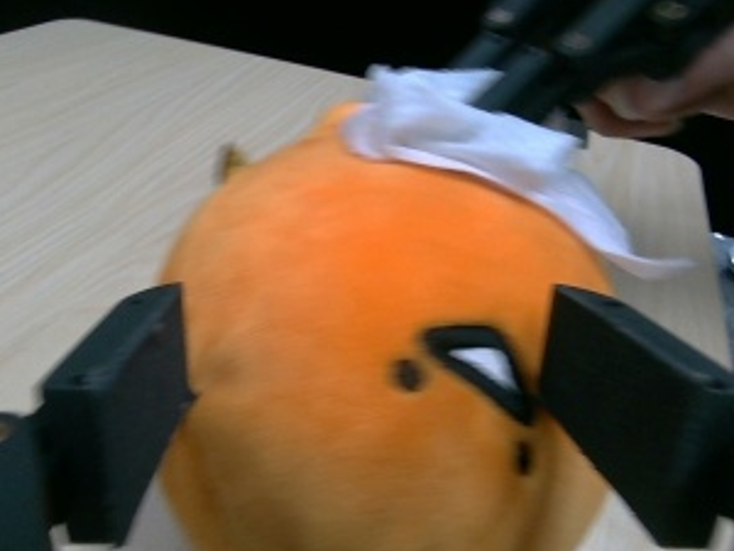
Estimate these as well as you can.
Estimate depth: the plush at (351,309). Answer in metres. Leave out the unit. -> 0.090
Estimate depth: the surface at (199,177). Answer in metres. Leave out the unit. -> 0.305
Estimate depth: the surface at (81,121). Answer in metres. Leave out the unit. -> 0.345
Estimate depth: the surface at (67,199). Answer in metres. Leave out the unit. -> 0.272
Estimate depth: the surface at (148,50). Answer in metres. Leave out the unit. -> 0.472
Estimate depth: the surface at (681,170). Answer in metres. Leave out the unit. -> 0.384
Depth estimate for the surface at (546,135), please. Answer in metres. Leave out the unit. -> 0.140
What's the range from the camera to the surface at (248,96)? Answer in metres. Leave out the unit. -> 0.405
